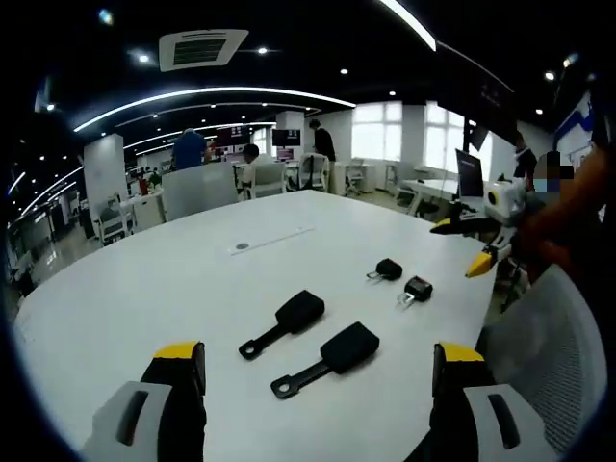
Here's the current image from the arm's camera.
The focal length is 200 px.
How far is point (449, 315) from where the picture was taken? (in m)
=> 0.295m
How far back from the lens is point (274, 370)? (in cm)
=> 23.4cm
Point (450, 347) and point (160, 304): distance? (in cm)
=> 48.1cm
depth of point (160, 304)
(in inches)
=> 13.0in
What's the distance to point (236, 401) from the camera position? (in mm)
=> 185mm
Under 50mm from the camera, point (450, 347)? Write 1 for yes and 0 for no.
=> 0
